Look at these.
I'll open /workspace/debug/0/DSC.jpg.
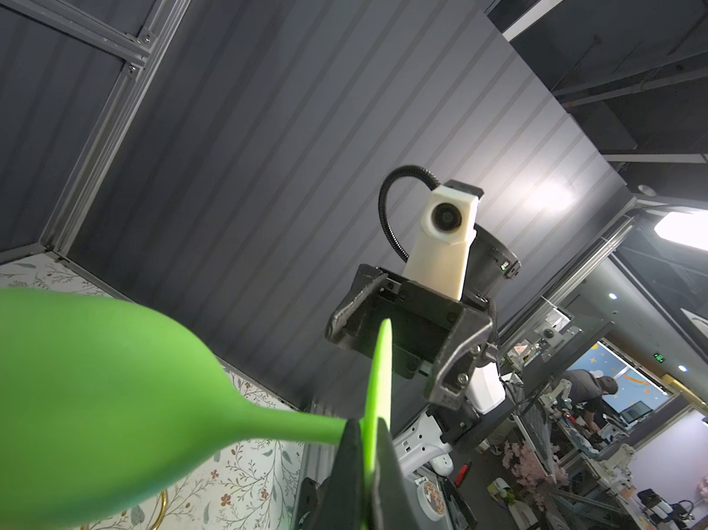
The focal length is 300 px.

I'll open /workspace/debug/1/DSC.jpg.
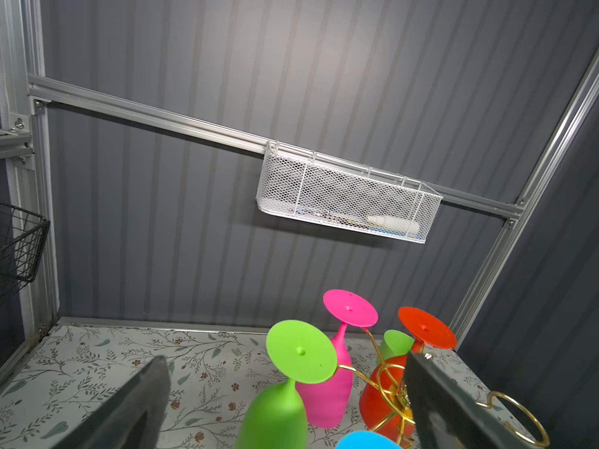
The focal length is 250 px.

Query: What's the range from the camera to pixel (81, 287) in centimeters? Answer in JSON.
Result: {"result_cm": 57.0}
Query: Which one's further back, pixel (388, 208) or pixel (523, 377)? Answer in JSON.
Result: {"result": "pixel (523, 377)"}
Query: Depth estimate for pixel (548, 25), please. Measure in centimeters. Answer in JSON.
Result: {"result_cm": 60.9}
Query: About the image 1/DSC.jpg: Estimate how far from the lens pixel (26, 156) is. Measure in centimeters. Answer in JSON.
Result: {"result_cm": 42.4}
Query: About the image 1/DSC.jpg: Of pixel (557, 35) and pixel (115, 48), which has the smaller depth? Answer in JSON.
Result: {"result": "pixel (115, 48)"}
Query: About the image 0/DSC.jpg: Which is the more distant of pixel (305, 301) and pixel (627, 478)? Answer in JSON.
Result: {"result": "pixel (627, 478)"}
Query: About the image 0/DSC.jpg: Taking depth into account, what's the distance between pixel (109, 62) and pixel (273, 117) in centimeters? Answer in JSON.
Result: {"result_cm": 29.7}
